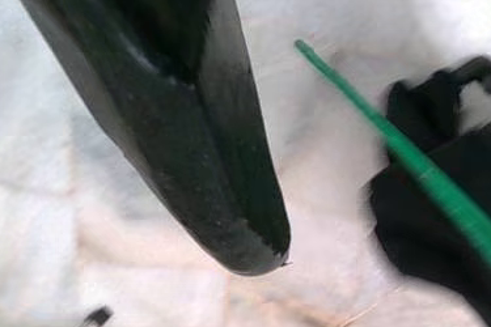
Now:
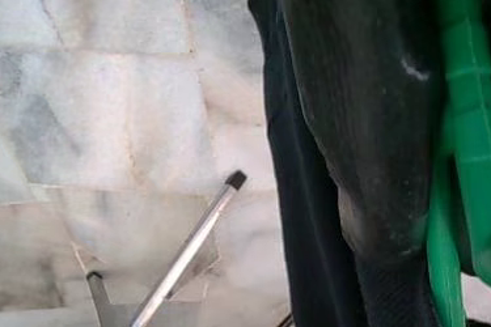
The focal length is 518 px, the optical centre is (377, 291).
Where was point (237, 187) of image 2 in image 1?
[99, 324]
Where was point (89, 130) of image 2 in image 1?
out of view
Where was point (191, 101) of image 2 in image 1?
[62, 237]
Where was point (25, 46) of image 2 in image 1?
out of view
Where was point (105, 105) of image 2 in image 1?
out of view
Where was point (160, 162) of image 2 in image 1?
[13, 292]
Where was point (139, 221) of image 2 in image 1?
out of view
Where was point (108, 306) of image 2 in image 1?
out of view
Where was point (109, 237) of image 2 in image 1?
out of view
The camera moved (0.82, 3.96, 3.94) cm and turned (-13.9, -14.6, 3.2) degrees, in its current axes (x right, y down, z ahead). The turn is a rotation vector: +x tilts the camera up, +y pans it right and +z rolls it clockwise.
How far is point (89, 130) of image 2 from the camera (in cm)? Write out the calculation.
Same point in image 1: out of view, so can't triangulate
Estimated depth ≈ 88.6 cm
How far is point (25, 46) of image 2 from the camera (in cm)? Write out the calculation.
Same point in image 1: out of view, so can't triangulate
Estimated depth ≈ 78.3 cm
